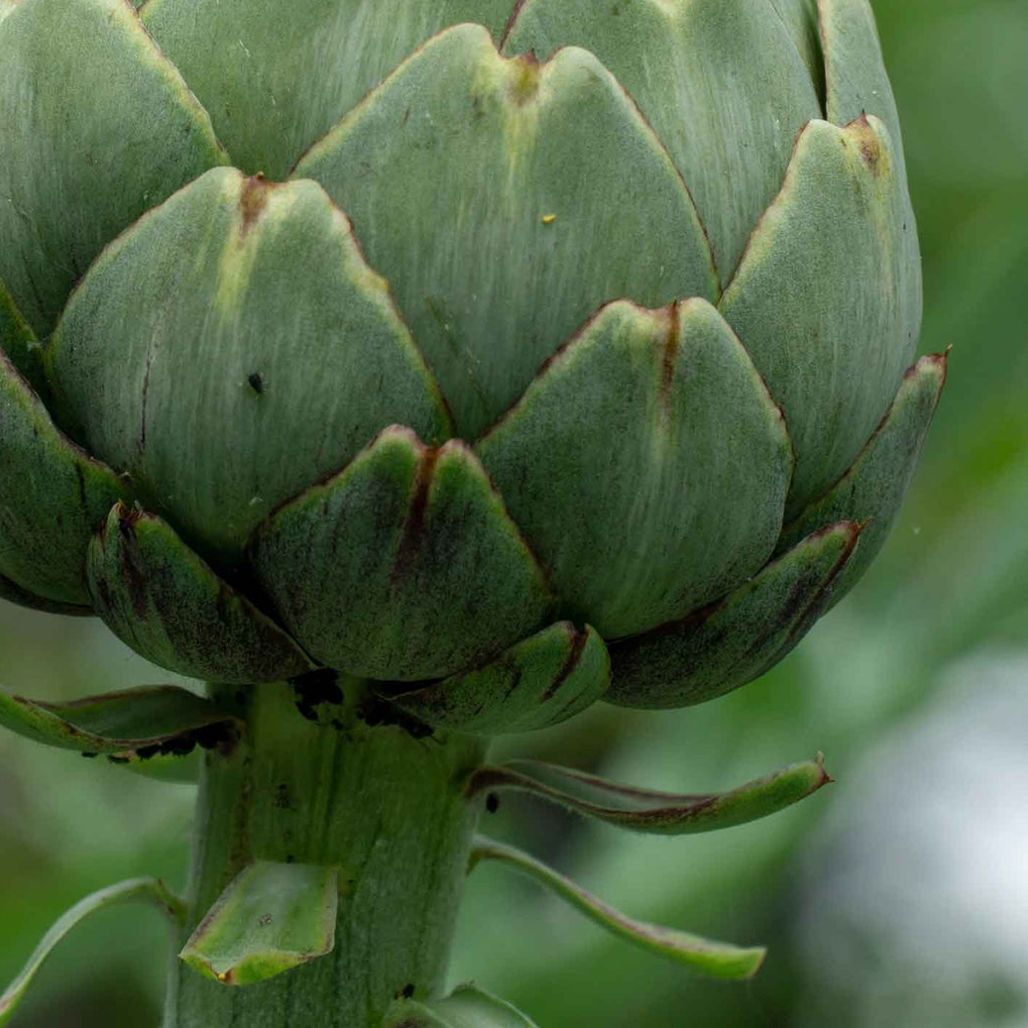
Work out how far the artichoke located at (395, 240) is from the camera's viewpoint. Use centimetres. 27.0
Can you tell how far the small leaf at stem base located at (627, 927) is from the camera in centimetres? 29.9
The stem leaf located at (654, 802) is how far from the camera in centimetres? 30.4
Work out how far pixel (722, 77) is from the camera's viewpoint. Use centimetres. 28.2
